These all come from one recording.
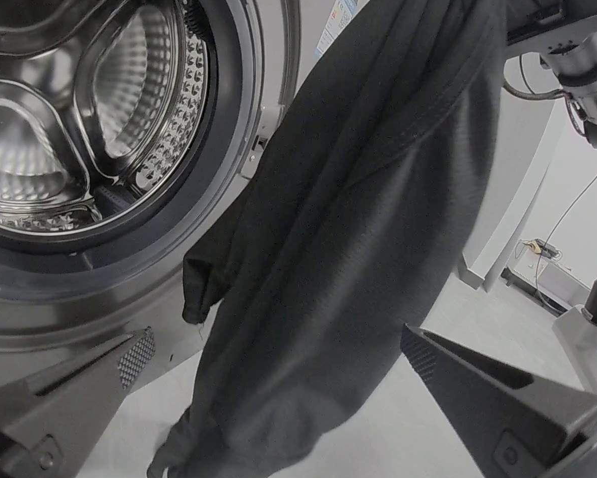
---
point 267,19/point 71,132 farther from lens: Point 71,132
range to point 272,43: 234 millimetres
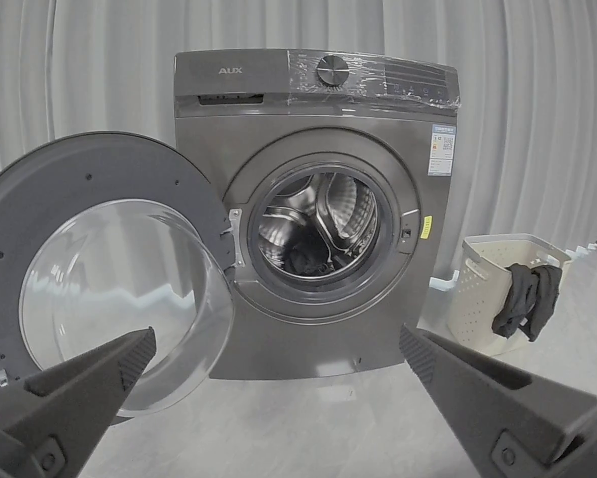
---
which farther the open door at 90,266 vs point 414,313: Point 414,313
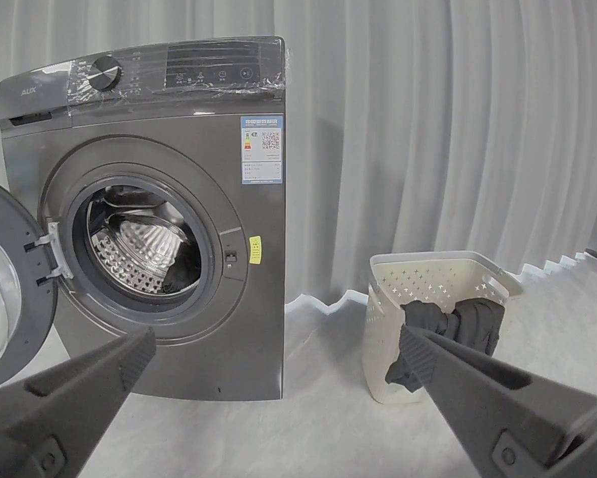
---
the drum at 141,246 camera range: 732 millimetres
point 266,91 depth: 354 millimetres
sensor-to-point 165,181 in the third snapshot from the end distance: 314 millimetres
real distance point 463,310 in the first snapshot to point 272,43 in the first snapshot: 1572 millimetres
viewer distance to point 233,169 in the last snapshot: 408 millimetres
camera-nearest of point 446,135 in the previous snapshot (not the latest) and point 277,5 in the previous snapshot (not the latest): Point 446,135 in the previous snapshot (not the latest)
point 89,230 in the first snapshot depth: 251 millimetres
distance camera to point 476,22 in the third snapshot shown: 666 millimetres
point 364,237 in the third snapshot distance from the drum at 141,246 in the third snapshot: 797 millimetres
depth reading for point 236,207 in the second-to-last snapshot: 518 millimetres
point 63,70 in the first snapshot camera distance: 249 millimetres
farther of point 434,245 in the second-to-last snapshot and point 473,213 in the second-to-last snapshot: Point 473,213 in the second-to-last snapshot
